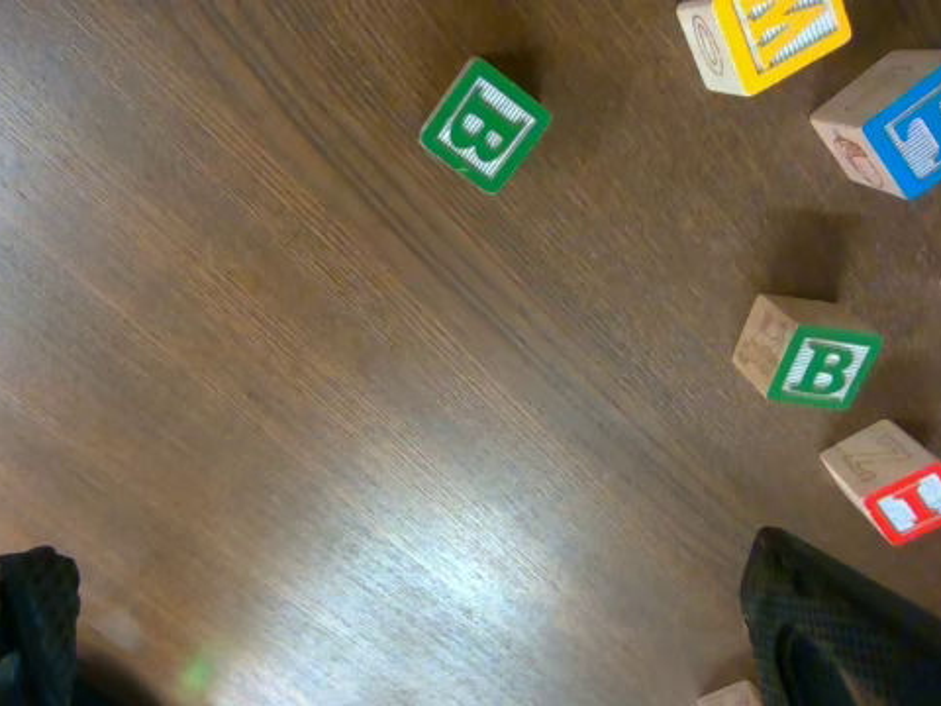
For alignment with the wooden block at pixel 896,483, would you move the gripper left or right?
right
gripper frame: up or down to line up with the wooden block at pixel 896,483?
down
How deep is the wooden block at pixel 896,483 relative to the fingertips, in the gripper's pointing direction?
12.0 centimetres
